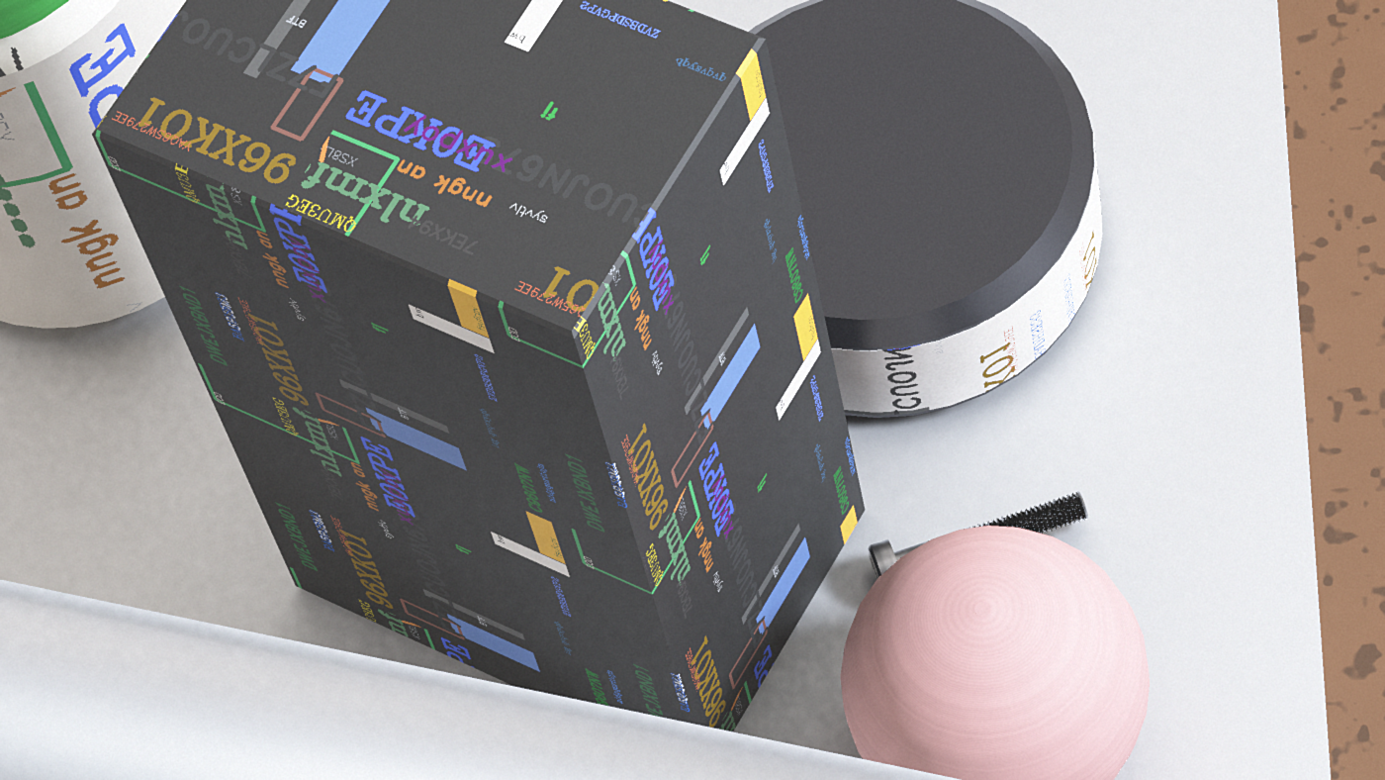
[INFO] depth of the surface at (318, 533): 86.0cm
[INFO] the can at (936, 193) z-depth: 87.9cm
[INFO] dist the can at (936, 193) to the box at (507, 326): 17.0cm
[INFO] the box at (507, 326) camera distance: 73.0cm
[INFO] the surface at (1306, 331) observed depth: 113.7cm
